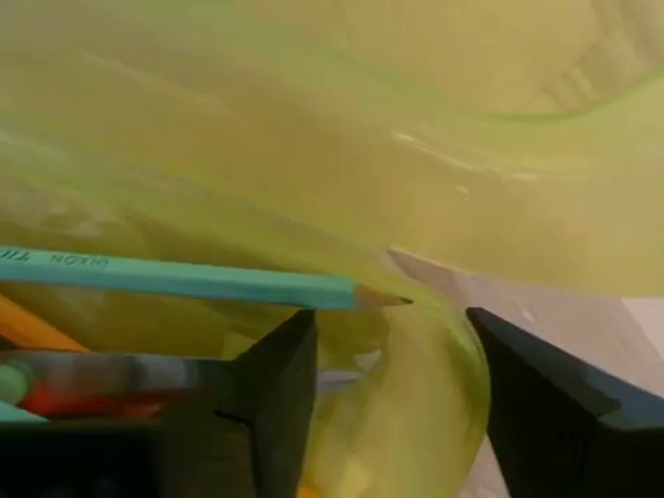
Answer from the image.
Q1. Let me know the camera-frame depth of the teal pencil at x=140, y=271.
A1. About 102 millimeters.

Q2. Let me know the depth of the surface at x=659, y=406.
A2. About 59 millimeters.

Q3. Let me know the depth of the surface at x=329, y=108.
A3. About 114 millimeters.

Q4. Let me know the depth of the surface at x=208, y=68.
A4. About 111 millimeters.

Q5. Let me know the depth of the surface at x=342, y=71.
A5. About 113 millimeters.

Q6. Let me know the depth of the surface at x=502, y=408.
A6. About 82 millimeters.

